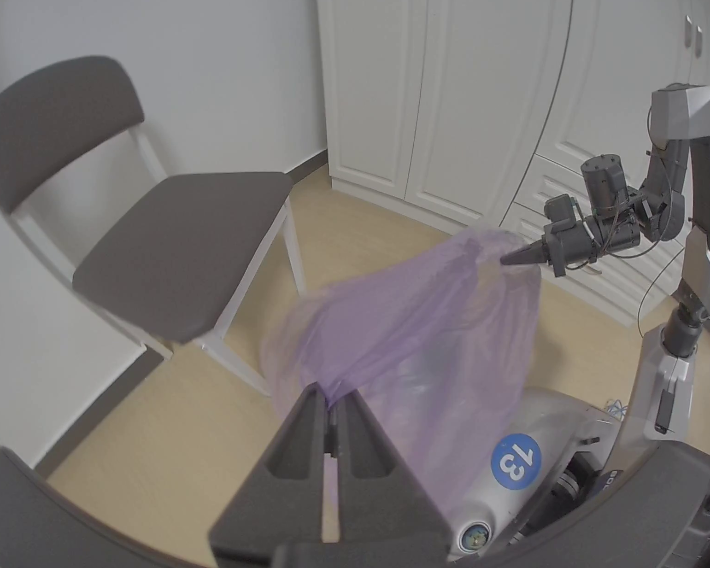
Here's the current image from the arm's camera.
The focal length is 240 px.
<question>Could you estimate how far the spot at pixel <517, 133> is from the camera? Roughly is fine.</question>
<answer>Depth: 58 centimetres.</answer>
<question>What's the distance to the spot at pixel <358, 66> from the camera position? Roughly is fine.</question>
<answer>Maybe 64 centimetres.</answer>
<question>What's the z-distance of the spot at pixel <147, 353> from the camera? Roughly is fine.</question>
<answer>Roughly 54 centimetres from the viewpoint.</answer>
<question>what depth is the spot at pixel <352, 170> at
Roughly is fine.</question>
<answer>Around 102 centimetres.</answer>
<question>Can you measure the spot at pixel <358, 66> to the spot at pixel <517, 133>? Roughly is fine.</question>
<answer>roughly 58 centimetres</answer>
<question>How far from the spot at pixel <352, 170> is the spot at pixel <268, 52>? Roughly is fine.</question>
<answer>Roughly 63 centimetres in a straight line.</answer>
